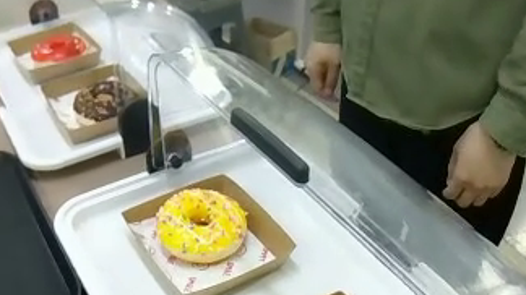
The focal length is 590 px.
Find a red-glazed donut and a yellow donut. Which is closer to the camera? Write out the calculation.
Red-glazed donut: pixel (60, 47), depth ≈ 93.7 cm
Yellow donut: pixel (202, 226), depth ≈ 61.5 cm
Compare the depths: 61.5 < 93.7
Answer: yellow donut
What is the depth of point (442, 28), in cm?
64.7
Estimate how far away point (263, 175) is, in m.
0.711
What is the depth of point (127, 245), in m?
0.624
